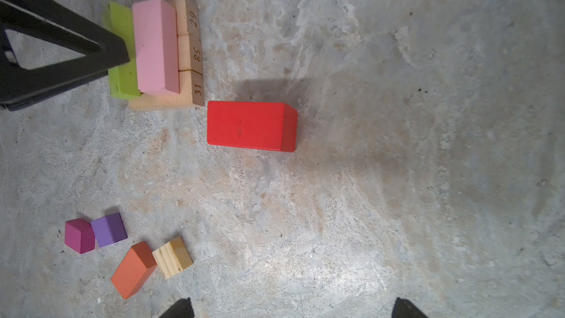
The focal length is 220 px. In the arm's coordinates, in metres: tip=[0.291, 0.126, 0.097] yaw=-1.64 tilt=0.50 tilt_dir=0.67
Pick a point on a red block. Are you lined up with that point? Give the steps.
Red block: at (249, 125)
Where the gripper would land: (326, 242)
Offset right in the image ≈ -0.049 m
Offset up in the image ≈ 0.085 m
Image right, in the arm's axes = (cos(yaw), sin(yaw)) = (cos(-1.64), sin(-1.64)) = (-0.069, -0.998)
Image up, in the arm's axes = (-sin(yaw), cos(yaw)) = (0.998, -0.069)
Move = offset right * image right + offset up * image up = -0.049 * (-0.069, -0.998) + 0.085 * (0.998, -0.069) = (0.088, 0.043) m
Target = tip + move = (0.291, 0.126) + (0.088, 0.043) = (0.379, 0.169) m
Length of the move = sqrt(0.088^2 + 0.043^2) = 0.098 m
Lined up (within 0.02 m)? 0.098 >= 0.02, so no
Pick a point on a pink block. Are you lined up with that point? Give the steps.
Pink block: at (153, 12)
Where the gripper would land: (326, 242)
Offset right in the image ≈ -0.127 m
Offset up in the image ≈ 0.167 m
Image right, in the arm's axes = (cos(yaw), sin(yaw)) = (cos(-1.64), sin(-1.64)) = (-0.069, -0.998)
Image up, in the arm's axes = (-sin(yaw), cos(yaw)) = (0.998, -0.069)
Move = offset right * image right + offset up * image up = -0.127 * (-0.069, -0.998) + 0.167 * (0.998, -0.069) = (0.175, 0.115) m
Target = tip + move = (0.291, 0.126) + (0.175, 0.115) = (0.466, 0.241) m
Length of the move = sqrt(0.175^2 + 0.115^2) = 0.209 m
Lined up (within 0.02 m)? 0.209 >= 0.02, so no
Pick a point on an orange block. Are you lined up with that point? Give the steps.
Orange block: at (134, 270)
Where the gripper would land: (326, 242)
Offset right in the image ≈ -0.204 m
Offset up in the image ≈ -0.047 m
Image right, in the arm's axes = (cos(yaw), sin(yaw)) = (cos(-1.64), sin(-1.64)) = (-0.069, -0.998)
Image up, in the arm's axes = (-sin(yaw), cos(yaw)) = (0.998, -0.069)
Move = offset right * image right + offset up * image up = -0.204 * (-0.069, -0.998) + (-0.047) * (0.998, -0.069) = (-0.033, 0.207) m
Target = tip + move = (0.291, 0.126) + (-0.033, 0.207) = (0.258, 0.333) m
Length of the move = sqrt((-0.033)^2 + 0.207^2) = 0.210 m
Lined up (within 0.02 m)? 0.210 >= 0.02, so no
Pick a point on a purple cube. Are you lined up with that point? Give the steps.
Purple cube: at (108, 229)
Where the gripper would land: (326, 242)
Offset right in the image ≈ -0.238 m
Offset up in the image ≈ -0.006 m (measured parallel to the ground, though from here the point appears above the landing spot)
Image right, in the arm's axes = (cos(yaw), sin(yaw)) = (cos(-1.64), sin(-1.64)) = (-0.069, -0.998)
Image up, in the arm's axes = (-sin(yaw), cos(yaw)) = (0.998, -0.069)
Move = offset right * image right + offset up * image up = -0.238 * (-0.069, -0.998) + (-0.006) * (0.998, -0.069) = (0.010, 0.238) m
Target = tip + move = (0.291, 0.126) + (0.010, 0.238) = (0.301, 0.364) m
Length of the move = sqrt(0.010^2 + 0.238^2) = 0.238 m
Lined up (within 0.02 m)? 0.238 >= 0.02, so no
